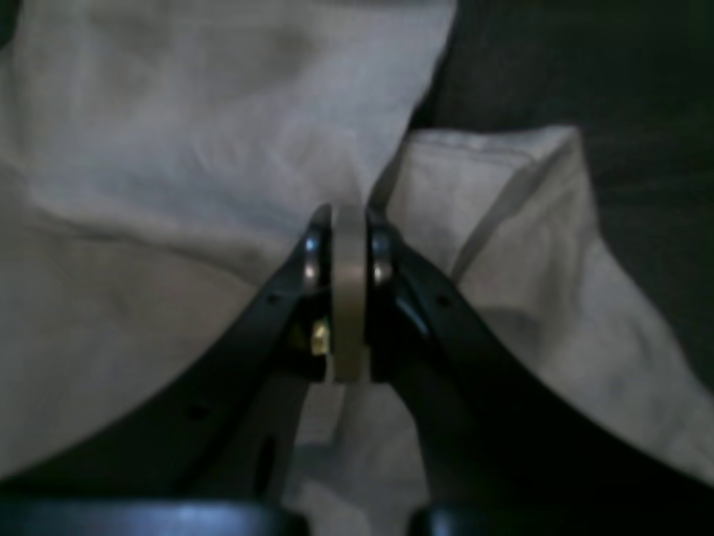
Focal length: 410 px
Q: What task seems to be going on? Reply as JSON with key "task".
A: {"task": "handling grey fabric with a gripper"}
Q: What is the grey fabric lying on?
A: The grey fabric is lying on a dark surface.
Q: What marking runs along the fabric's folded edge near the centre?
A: A line of stitching
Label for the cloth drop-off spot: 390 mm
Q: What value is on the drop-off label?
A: 390 mm
Q: What's the camera's distance to the spot @ column 179, row 111?
A: 15.3 centimetres
